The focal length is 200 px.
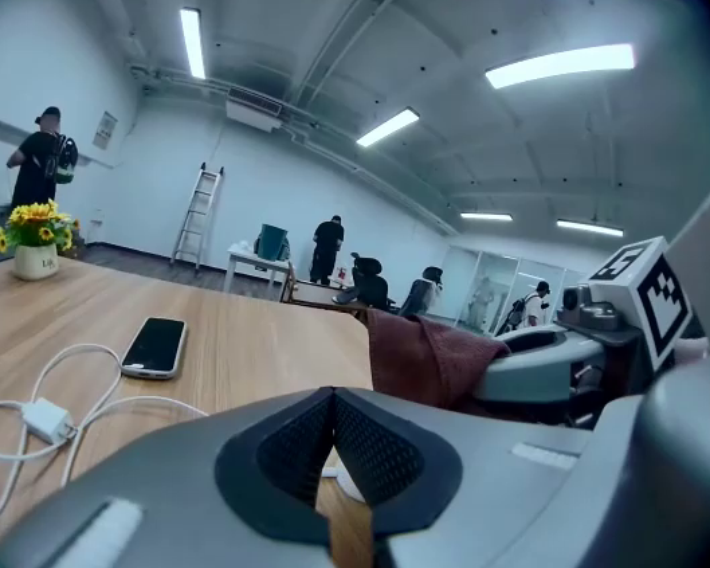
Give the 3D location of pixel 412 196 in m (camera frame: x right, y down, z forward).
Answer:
(1.438, -2.136, 4.739)

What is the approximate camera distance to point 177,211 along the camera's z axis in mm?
2637

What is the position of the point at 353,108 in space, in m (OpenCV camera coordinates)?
(0.053, -3.115, 2.957)

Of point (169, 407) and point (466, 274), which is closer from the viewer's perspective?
point (169, 407)

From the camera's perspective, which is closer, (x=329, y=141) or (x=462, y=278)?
(x=329, y=141)

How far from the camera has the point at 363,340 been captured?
23.74 inches

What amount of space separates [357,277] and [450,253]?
16.960 ft

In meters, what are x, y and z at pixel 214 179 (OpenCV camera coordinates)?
(-2.453, -1.906, 2.871)

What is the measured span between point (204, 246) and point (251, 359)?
3.76 metres

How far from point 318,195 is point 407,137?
7.075ft

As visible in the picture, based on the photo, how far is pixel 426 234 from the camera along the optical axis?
224.62 inches

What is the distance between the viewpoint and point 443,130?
3.06 metres

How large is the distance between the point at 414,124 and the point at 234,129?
10.775ft

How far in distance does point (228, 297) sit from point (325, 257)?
2.72 metres

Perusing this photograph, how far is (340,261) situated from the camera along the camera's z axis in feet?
14.67

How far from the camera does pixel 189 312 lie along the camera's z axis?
368 mm

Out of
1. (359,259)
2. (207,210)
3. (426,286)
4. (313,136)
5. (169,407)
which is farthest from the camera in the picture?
(313,136)

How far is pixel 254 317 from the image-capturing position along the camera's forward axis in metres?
0.48

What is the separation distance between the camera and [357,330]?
0.67 m

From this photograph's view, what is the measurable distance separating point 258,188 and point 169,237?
6.020ft

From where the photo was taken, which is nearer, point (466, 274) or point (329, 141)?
point (329, 141)

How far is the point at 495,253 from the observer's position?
15.939 feet

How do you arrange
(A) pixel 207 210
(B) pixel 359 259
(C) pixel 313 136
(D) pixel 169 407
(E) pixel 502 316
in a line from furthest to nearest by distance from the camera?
(E) pixel 502 316 → (C) pixel 313 136 → (A) pixel 207 210 → (B) pixel 359 259 → (D) pixel 169 407
